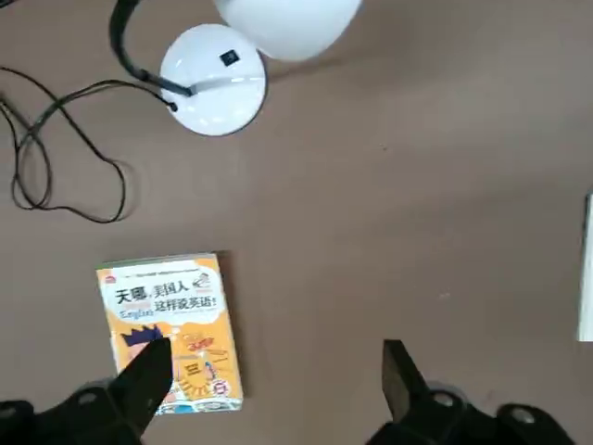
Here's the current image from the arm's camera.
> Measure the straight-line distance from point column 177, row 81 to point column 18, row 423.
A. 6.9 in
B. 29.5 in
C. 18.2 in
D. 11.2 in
C
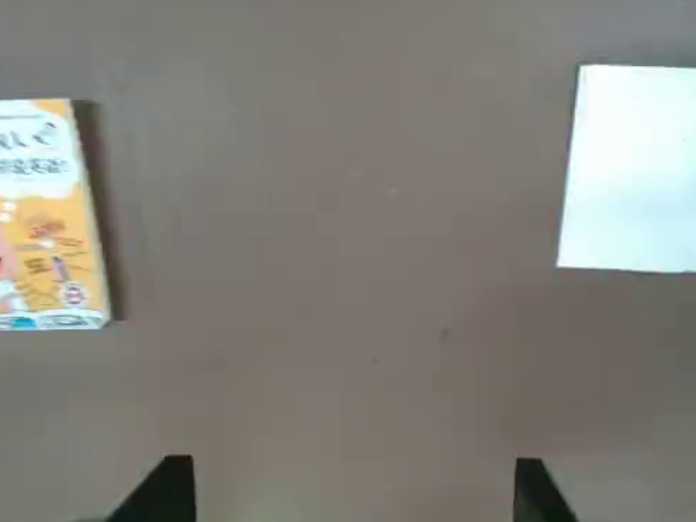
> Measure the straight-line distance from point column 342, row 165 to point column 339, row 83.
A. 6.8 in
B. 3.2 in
B
